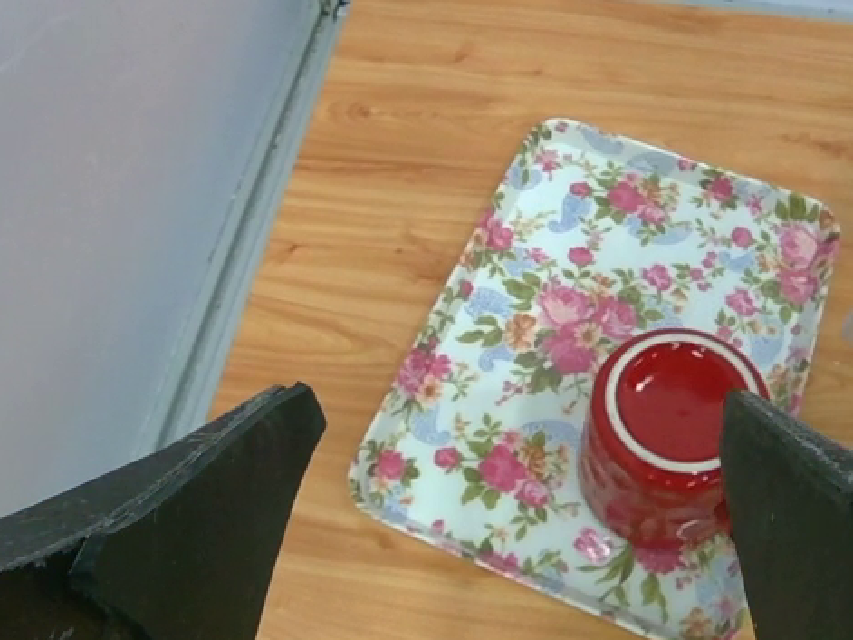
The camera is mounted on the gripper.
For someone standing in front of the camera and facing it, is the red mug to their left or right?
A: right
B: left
B
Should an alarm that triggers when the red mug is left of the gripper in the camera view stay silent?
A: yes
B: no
A
